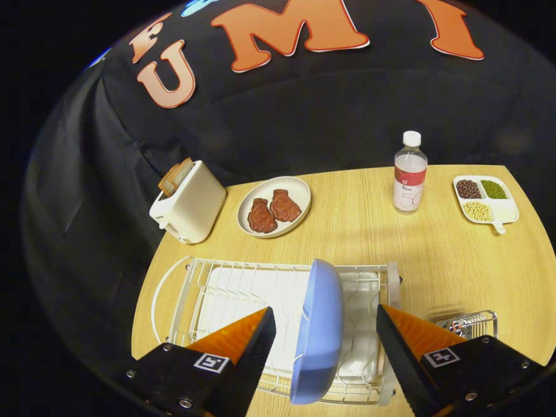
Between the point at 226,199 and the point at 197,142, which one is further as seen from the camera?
the point at 197,142

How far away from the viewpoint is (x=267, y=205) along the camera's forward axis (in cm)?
52.4

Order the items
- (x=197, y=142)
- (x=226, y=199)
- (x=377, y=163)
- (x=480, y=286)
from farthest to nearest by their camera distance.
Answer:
1. (x=197, y=142)
2. (x=226, y=199)
3. (x=377, y=163)
4. (x=480, y=286)

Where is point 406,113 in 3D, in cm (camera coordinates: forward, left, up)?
(39.4, -29.6, 28.1)

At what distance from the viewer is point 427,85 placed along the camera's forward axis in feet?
1.006

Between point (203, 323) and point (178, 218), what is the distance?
0.886 feet

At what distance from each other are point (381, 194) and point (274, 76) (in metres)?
0.438

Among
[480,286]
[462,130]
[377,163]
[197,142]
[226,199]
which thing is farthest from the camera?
[197,142]

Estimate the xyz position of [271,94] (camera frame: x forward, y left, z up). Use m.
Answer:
(0.485, 0.035, 0.350)

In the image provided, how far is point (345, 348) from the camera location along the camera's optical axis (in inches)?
9.23

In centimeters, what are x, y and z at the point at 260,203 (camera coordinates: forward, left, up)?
(52.4, 4.5, 1.5)

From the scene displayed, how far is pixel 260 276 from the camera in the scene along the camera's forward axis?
37.9cm

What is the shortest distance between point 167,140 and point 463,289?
41.96 inches

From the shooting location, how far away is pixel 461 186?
330 mm

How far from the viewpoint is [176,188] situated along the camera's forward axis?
1.553 feet

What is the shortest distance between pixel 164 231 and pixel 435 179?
1098mm

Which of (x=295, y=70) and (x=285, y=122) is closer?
(x=295, y=70)

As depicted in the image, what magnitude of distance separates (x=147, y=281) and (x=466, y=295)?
79.3 cm

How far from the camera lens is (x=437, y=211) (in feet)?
1.094

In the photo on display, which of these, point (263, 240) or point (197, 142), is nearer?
point (263, 240)

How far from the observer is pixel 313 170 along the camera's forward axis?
66.0 centimetres

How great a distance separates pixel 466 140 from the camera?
0.359 metres

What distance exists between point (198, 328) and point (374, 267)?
37.9 centimetres
